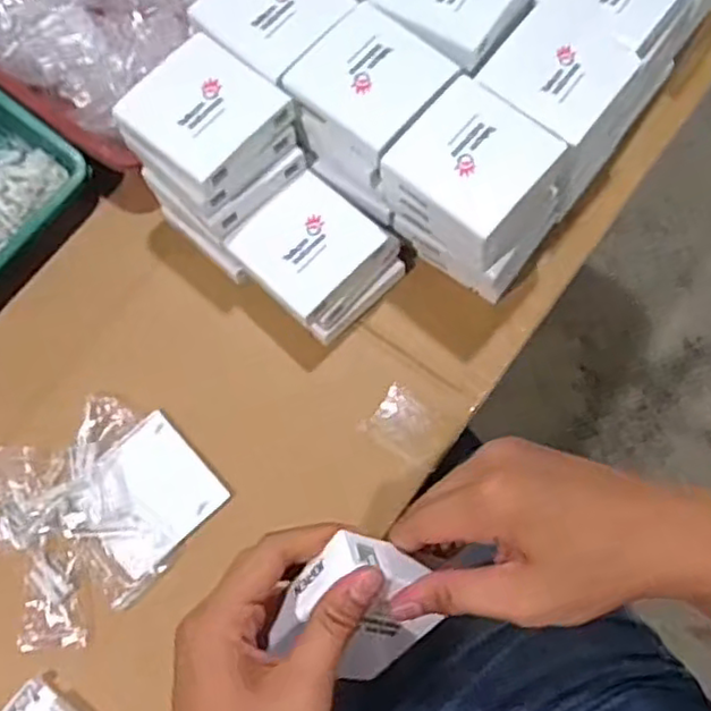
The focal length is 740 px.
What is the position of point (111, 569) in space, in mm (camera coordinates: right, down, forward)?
(-168, 148, 508)

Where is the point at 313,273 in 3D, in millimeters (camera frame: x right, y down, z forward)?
(-29, -57, 512)

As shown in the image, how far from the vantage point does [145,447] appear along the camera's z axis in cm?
53.3

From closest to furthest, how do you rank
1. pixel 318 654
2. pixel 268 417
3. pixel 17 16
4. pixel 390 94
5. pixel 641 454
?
pixel 318 654 → pixel 390 94 → pixel 268 417 → pixel 17 16 → pixel 641 454

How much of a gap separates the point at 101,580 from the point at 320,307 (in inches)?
9.46

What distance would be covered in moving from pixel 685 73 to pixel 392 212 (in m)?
0.311

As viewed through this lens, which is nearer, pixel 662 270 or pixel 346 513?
pixel 346 513

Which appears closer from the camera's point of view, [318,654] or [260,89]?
[318,654]

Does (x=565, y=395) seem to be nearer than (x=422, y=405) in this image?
No

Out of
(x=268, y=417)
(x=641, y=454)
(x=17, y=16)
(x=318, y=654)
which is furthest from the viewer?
(x=641, y=454)

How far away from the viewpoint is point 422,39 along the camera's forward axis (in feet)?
1.623

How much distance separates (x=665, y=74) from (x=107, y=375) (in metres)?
0.508

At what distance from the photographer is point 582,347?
1.313 meters

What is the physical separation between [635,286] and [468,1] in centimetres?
96.6

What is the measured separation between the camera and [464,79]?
0.487 m

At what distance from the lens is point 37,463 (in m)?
0.532

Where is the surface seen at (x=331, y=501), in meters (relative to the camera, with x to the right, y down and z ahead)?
(-0.017, 0.104, 0.523)

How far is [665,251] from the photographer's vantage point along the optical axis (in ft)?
4.463

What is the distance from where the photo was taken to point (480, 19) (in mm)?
502

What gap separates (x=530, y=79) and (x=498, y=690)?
399mm

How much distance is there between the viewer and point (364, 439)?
0.542m

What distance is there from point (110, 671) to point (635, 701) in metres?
0.331

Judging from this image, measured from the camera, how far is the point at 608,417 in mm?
1291
